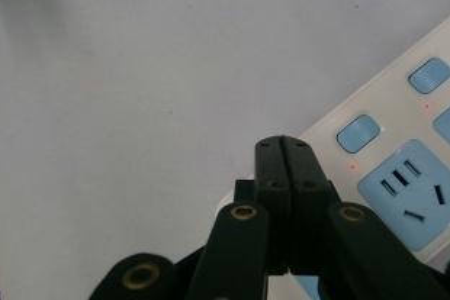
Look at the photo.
grip width for the blue switch at x=433, y=73	1 cm
the power strip at x=428, y=145 to the blue switch at x=433, y=73 straight line	3 cm
camera depth of the power strip at x=428, y=145	13 cm
